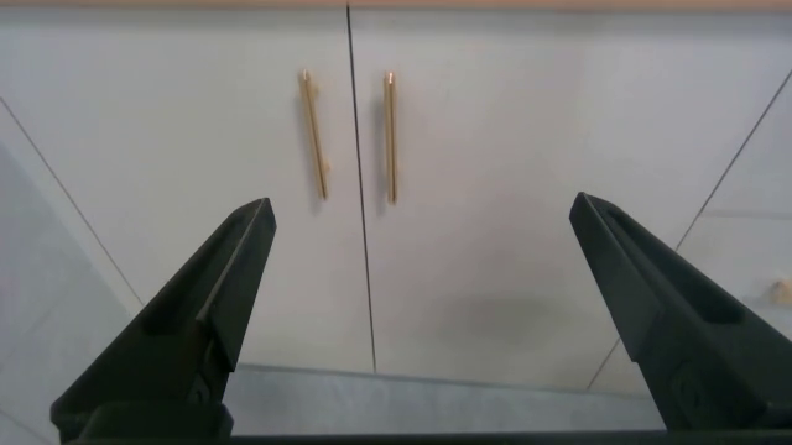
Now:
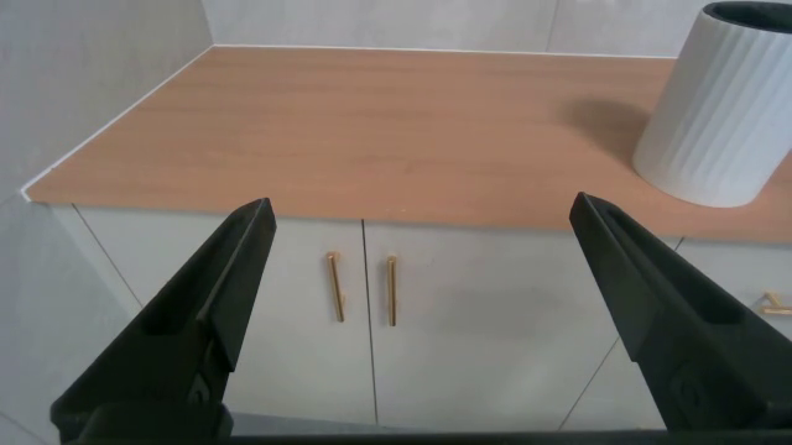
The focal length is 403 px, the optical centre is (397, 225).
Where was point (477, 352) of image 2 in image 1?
[501, 253]
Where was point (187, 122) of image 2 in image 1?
out of view
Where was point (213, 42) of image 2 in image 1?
out of view
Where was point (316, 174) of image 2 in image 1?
out of view
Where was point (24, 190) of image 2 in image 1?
out of view
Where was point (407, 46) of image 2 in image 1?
out of view
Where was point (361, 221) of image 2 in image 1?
[347, 9]
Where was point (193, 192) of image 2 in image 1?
out of view
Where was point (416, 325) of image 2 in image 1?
[423, 208]
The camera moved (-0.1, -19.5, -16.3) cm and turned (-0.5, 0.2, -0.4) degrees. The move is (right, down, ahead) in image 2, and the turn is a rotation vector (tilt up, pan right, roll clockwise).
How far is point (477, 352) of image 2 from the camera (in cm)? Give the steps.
Match in image 1: (501, 253)
Lens distortion: small
With the camera's turn undone = (501, 253) rotated by (0.5, -0.2, 0.4) degrees = (499, 250)
Disparity in y = 250 - 352 = -102 px
Pixels from centre = 250 - 225 = 25 px
Depth = (focal length × move down - pixels from centre × move ahead) / disparity = (403 × (-19.5) - 25 × (-16.3)) / (-102) = (-7858.5 - (-407.5)) / (-102) = -7451 / (-102) = 73.0 cm
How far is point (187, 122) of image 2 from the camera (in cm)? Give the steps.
Match in image 1: out of view, so can't triangulate
Estimated depth ≈ 67.7 cm
